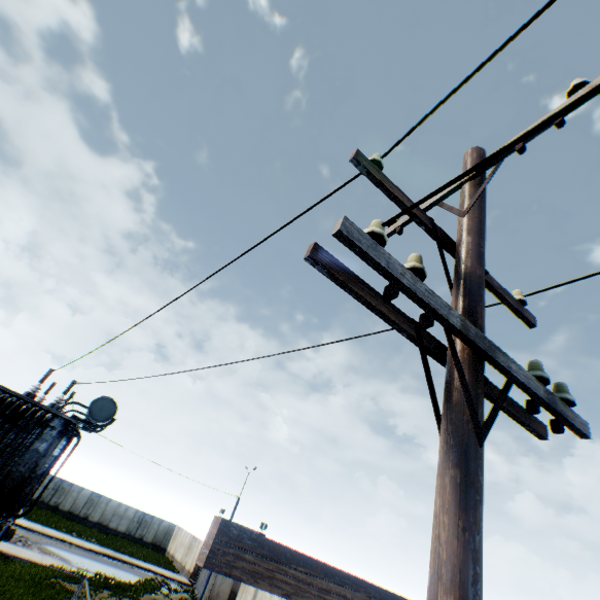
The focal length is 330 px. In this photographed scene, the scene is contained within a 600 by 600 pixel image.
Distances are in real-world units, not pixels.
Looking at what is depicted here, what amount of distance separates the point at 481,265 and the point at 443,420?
1.26 metres

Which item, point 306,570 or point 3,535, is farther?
point 3,535

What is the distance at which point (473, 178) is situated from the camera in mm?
3159

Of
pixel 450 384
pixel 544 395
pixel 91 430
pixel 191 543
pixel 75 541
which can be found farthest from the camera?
pixel 191 543

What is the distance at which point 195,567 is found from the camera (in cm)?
3332

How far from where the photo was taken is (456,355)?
6.16ft

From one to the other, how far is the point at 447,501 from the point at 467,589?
0.32 metres

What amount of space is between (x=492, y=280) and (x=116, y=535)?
173ft

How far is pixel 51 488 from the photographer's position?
3859 centimetres

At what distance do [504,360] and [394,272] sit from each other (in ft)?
3.20

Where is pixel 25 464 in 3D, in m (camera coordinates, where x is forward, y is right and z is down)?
(8.81, -7.55, 4.54)

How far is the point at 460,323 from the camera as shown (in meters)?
1.92

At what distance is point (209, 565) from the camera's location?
2.70 feet

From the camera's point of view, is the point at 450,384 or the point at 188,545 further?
the point at 188,545

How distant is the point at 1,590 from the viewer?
13.4 m

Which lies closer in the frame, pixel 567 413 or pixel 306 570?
pixel 306 570

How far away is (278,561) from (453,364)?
1.53m

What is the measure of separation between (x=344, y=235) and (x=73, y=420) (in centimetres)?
1144

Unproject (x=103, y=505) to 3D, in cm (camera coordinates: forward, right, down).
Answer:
(4053, -2487, 2614)

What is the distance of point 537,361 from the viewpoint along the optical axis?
2.30m

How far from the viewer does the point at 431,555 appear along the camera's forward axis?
147cm

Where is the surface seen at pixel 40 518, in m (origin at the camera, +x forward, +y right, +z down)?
(31.40, -25.54, 21.55)

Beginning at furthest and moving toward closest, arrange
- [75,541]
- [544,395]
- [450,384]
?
1. [75,541]
2. [544,395]
3. [450,384]
